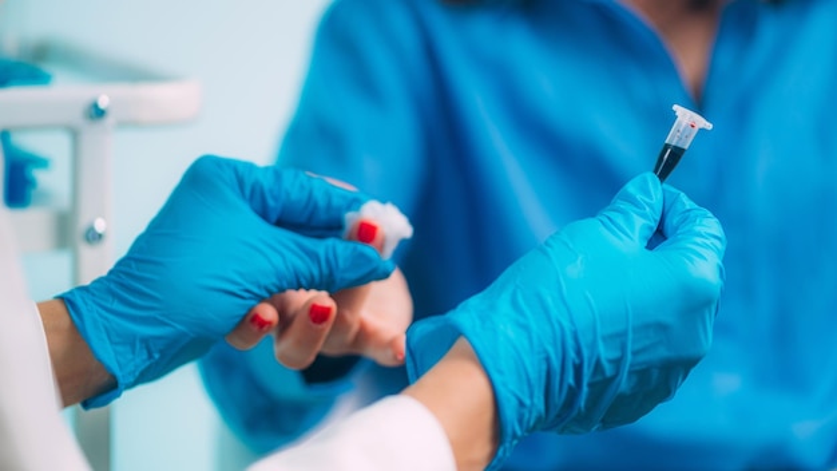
The camera sees the blue nitrile glove at 215,266 at a depth of 0.780 m.
The blood collection tube is at a depth of 0.732 m.
The range from the camera to the point at 483,105 is 0.959 m.
In this image, the depth of the point at 312,395 is roughly 0.919 m.
The point at 635,40 sits 0.967 m from the camera.
Looking through the camera, the point at 776,16 is about 0.994 m away.
